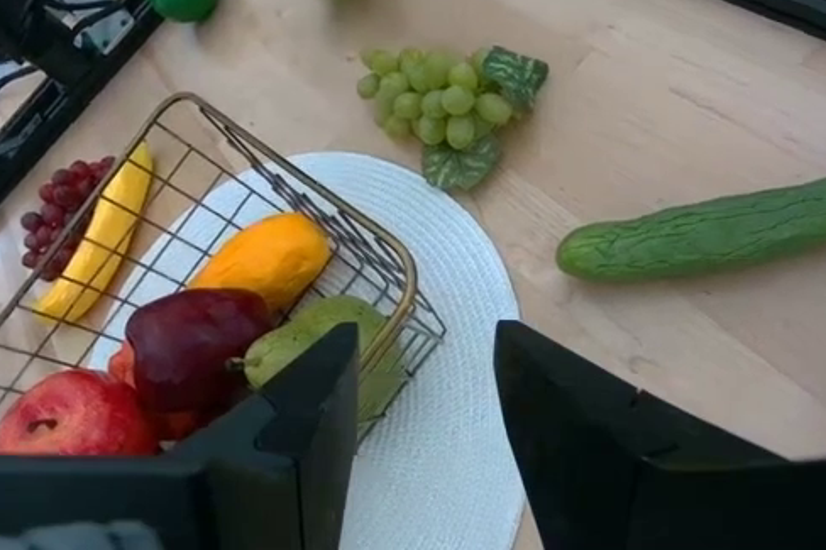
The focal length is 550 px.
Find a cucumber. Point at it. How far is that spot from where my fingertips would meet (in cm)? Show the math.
Where the fingertips would meet: at (425, 342), depth ≈ 10.9 cm
Cucumber: at (726, 234), depth ≈ 25.5 cm
Forward = object depth - fingertip depth = 25.5 - 10.9 = 14.6 cm
Right of the fingertips ≈ 15.6 cm
Down from the fingertips ≈ -2.5 cm
Straight-line distance = √(forward² + right² + down²) = √(14.6² + 15.6² + (-2.5)²) = 21.5 cm
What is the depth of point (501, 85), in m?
0.334
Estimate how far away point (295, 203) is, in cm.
41.3
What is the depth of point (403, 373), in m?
0.314
